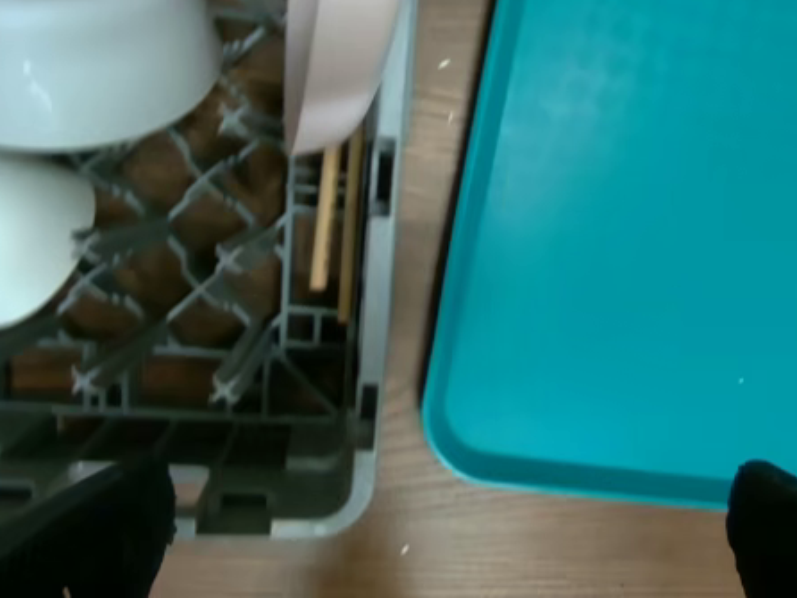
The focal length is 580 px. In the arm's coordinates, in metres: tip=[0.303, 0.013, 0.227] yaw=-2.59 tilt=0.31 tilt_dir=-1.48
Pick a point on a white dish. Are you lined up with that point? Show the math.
White dish: at (52, 52)
Spot straight below the gripper: (392, 263)
Offset right in the picture ≈ -0.106 m
Offset up in the picture ≈ 0.086 m
Picture right, in the arm's axes = (cos(yaw), sin(yaw)) = (cos(-2.59), sin(-2.59)) = (-0.852, -0.524)
Picture up, in the arm's axes = (-sin(yaw), cos(yaw)) = (0.524, -0.852)
Move = offset right × picture right + offset up × picture up = -0.106 × (-0.852, -0.524) + 0.086 × (0.524, -0.852) = (0.135, -0.018) m
Goal = tip + move = (0.303, 0.013) + (0.135, -0.018) = (0.438, -0.005) m
Distance to move = √(0.135² + (-0.018)²) = 0.136 m
Lined up (within 0.02 m)? 0.136 ≥ 0.02, so no
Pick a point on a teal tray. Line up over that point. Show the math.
Teal tray: at (735, 104)
Spot straight below the gripper: (392, 263)
Offset right in the picture ≈ 0.195 m
Offset up in the picture ≈ 0.090 m
Picture right, in the arm's axes = (cos(yaw), sin(yaw)) = (cos(-2.59), sin(-2.59)) = (-0.852, -0.524)
Picture up, in the arm's axes = (-sin(yaw), cos(yaw)) = (0.524, -0.852)
Move = offset right × picture right + offset up × picture up = 0.195 × (-0.852, -0.524) + 0.090 × (0.524, -0.852) = (-0.119, -0.179) m
Goal = tip + move = (0.303, 0.013) + (-0.119, -0.179) = (0.184, -0.166) m
Distance to move = √((-0.119)² + (-0.179)²) = 0.215 m
Already lined up (within 0.02 m)? 0.215 ≥ 0.02, so no
